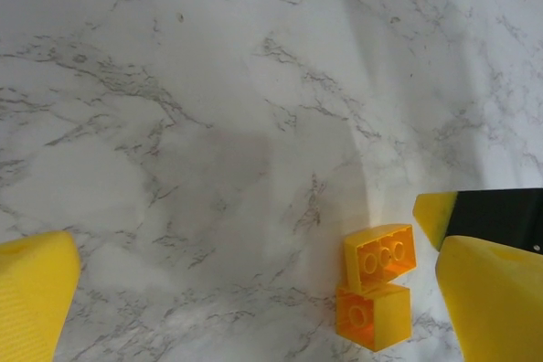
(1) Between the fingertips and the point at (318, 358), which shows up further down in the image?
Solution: the point at (318, 358)
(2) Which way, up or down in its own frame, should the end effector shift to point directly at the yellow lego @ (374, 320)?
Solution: down
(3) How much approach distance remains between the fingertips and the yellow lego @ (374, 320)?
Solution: 0.067 metres
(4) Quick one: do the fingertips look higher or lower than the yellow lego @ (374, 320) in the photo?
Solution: higher
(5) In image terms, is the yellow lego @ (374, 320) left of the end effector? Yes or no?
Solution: no
